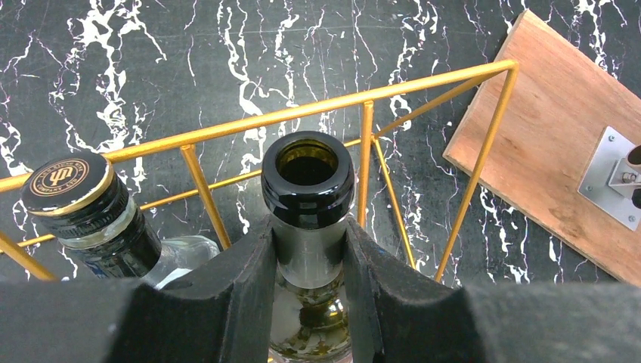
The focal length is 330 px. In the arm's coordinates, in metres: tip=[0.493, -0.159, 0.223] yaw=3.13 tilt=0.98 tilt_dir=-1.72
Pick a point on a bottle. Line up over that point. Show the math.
Bottle: at (78, 202)
Where the gripper would land: (309, 223)
Gap right in the image ~ -0.081 m
Gap up in the image ~ 0.008 m
Image right, in the arm's axes = (cos(yaw), sin(yaw)) = (cos(3.13), sin(3.13)) = (-1.000, 0.012)
Image up, in the arm's axes = (-sin(yaw), cos(yaw)) = (-0.012, -1.000)
Move = gap right * image right + gap up * image up = -0.081 * (-1.000, 0.012) + 0.008 * (-0.012, -1.000) = (0.081, -0.009) m
Target = tip + move = (0.493, -0.159) + (0.081, -0.009) = (0.574, -0.168) m
Length of the move = sqrt(0.081**2 + (-0.009)**2) = 0.081 m
Lined up before the move (within 0.02 m)? 0.081 >= 0.02, so no
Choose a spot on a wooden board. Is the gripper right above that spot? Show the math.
Wooden board: at (571, 100)
Where the gripper would land: (309, 223)
Gap right in the image ~ 0.369 m
Gap up in the image ~ 0.145 m
Image right, in the arm's axes = (cos(yaw), sin(yaw)) = (cos(3.13), sin(3.13)) = (-1.000, 0.012)
Image up, in the arm's axes = (-sin(yaw), cos(yaw)) = (-0.012, -1.000)
Move = gap right * image right + gap up * image up = 0.369 * (-1.000, 0.012) + 0.145 * (-0.012, -1.000) = (-0.371, -0.141) m
Target = tip + move = (0.493, -0.159) + (-0.371, -0.141) = (0.122, -0.300) m
Length of the move = sqrt((-0.371)**2 + (-0.141)**2) = 0.397 m
Lined up (within 0.02 m)? 0.397 >= 0.02, so no
